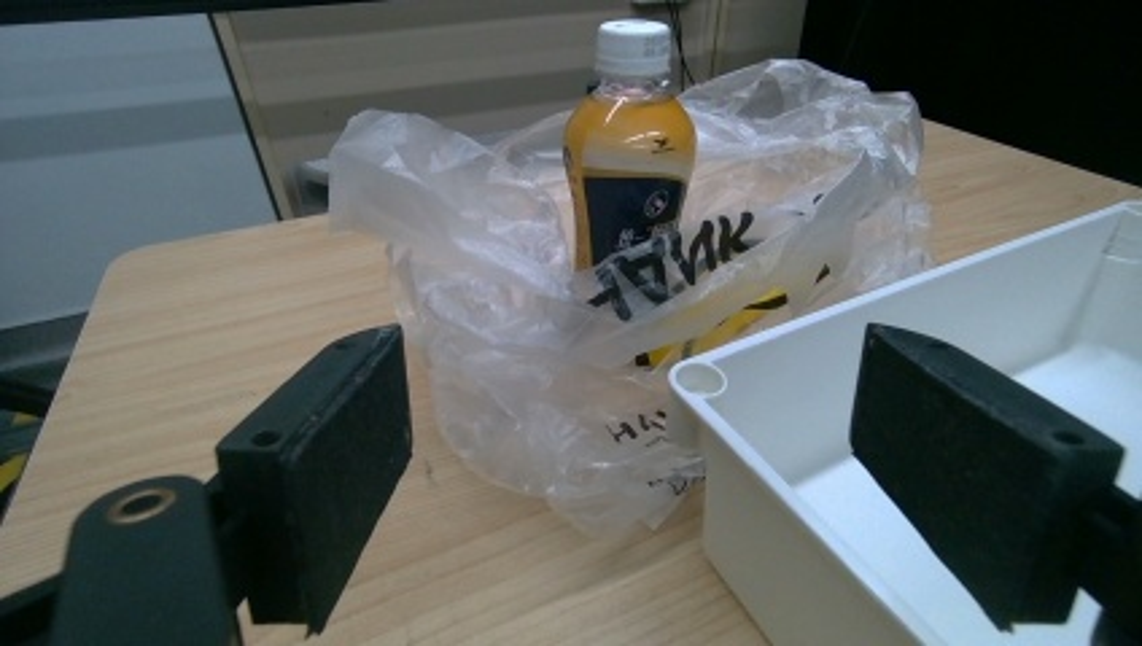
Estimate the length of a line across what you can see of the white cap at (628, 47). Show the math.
True size ≈ 2.9 cm
Edges: (596, 47), (669, 47)
Size in pixels = 669 − 596 = 73 px
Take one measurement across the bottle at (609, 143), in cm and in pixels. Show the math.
True size ≈ 5.6 cm
Edges: (563, 148), (694, 134)
Size in pixels = √((694 − 563)² + (148 − 134)²) = 132 px
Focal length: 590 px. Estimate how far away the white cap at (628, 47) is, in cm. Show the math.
Distance from the camera = focal length × true size / size in pixels = 590 × 2.9 / 73 = 23.4 cm
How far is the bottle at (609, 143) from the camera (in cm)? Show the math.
Distance from the camera = focal length × true size / size in pixels = 590 × 5.6 / 132 = 25.0 cm
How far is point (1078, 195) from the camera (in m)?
0.496
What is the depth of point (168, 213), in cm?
125.8
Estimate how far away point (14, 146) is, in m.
1.095
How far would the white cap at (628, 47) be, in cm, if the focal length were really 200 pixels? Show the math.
Distance from the camera = focal length × true size / size in pixels = 200 × 2.9 / 73 = 7.9 cm
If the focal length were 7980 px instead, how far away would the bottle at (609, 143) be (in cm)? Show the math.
Distance from the camera = focal length × true size / size in pixels = 7980 × 5.6 / 132 = 338.5 cm
